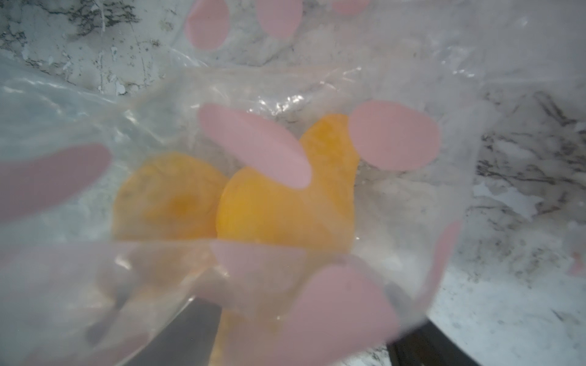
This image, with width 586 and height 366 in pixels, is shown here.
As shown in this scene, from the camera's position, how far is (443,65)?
112 millimetres

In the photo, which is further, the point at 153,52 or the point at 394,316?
the point at 153,52

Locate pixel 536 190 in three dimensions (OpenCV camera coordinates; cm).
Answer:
(13.0, 0.4, 10.9)

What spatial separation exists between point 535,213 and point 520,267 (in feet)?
0.096

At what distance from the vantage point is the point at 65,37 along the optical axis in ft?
0.551

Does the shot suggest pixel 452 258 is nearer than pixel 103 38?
Yes

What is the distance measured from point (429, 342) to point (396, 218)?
0.232 feet

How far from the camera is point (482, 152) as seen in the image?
4.44 inches

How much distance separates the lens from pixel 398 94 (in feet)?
0.389

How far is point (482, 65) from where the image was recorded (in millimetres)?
108

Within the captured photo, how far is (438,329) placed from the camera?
0.068m

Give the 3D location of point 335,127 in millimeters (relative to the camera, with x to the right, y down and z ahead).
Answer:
(26, -32, 128)

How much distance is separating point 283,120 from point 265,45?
4.6 centimetres

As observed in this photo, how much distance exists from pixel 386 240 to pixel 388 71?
0.312 feet

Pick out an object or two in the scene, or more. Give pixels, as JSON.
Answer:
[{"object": "pear", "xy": [278, 209]}]

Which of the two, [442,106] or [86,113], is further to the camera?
[86,113]

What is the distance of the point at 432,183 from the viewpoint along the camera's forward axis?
12.0 centimetres

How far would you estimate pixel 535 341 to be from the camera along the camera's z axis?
0.386 ft
